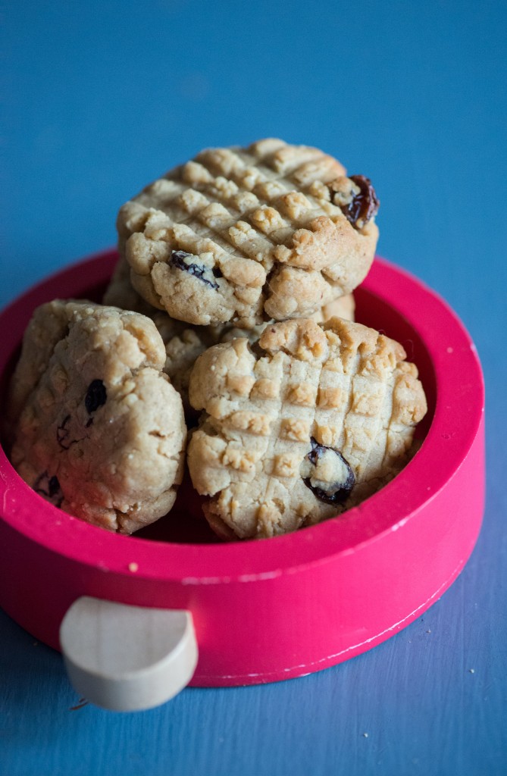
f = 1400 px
Does the white wooden handle at <126, 653> fit in 1 centimetre of space side to side? -> no
Width across the dried fruit piece at <327, 474>, please. Measure in centimeters. Leave out the unit. -> 1
What would a ruler say the criss-cross pattern cookie at <250, 234> is, lengthwise (centimeters)? Leave out the unit. -> 5
What distance separates the criss-cross pattern cookie at <250, 234> from the camera (centimeters)? Leave out the unit. -> 27
